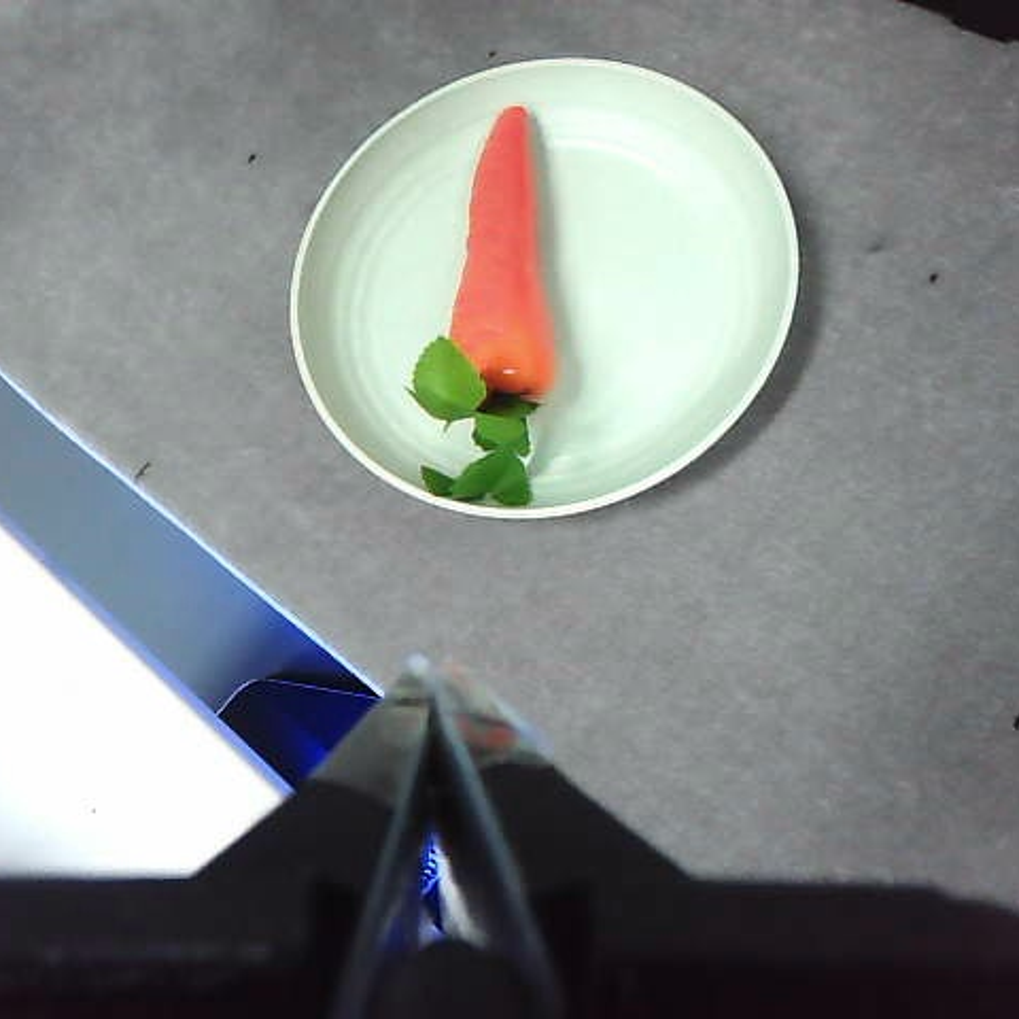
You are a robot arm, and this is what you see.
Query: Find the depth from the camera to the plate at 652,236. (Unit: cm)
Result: The camera is 39.4 cm from the plate at 652,236.
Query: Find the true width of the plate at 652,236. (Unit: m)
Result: My estimate is 0.198 m.
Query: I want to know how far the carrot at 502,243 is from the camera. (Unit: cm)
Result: It's roughly 37.3 cm from the lens.
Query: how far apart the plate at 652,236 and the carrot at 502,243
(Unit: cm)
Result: 6.7 cm or so.
